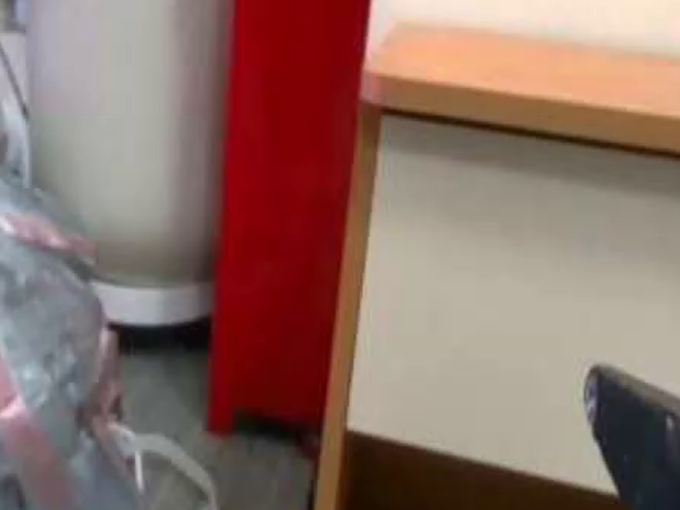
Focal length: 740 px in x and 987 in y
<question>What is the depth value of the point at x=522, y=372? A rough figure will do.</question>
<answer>43 centimeters</answer>
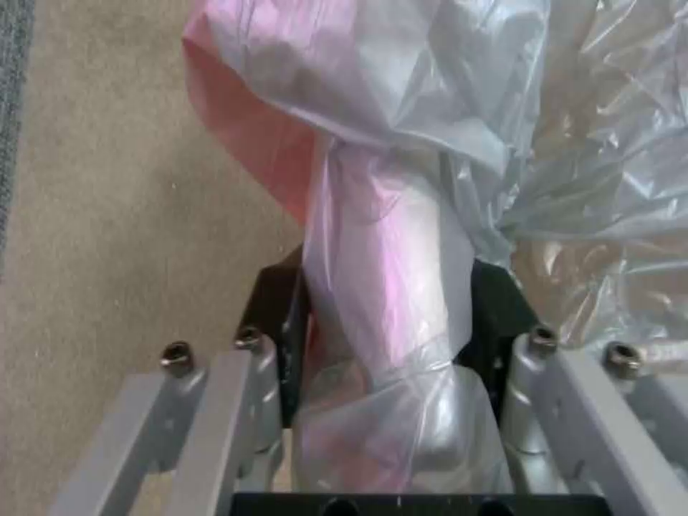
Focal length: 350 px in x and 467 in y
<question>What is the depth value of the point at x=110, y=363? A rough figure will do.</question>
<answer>29 centimeters</answer>
